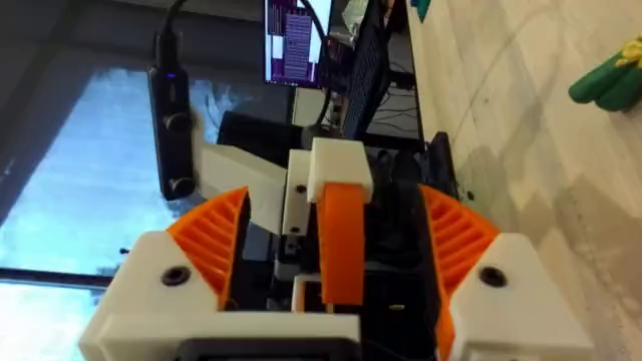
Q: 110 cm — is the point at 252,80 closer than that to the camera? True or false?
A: False.
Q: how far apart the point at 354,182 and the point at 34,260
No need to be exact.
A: Around 227 cm.
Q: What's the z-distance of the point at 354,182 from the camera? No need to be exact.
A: Estimated at 20 cm.
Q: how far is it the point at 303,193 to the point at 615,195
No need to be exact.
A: I'd say 19 cm.
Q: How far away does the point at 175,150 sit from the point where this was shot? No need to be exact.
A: Roughly 31 cm.
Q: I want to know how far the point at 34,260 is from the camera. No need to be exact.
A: The camera is 185 cm from the point at 34,260.
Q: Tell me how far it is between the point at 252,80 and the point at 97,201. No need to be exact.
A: approx 123 cm
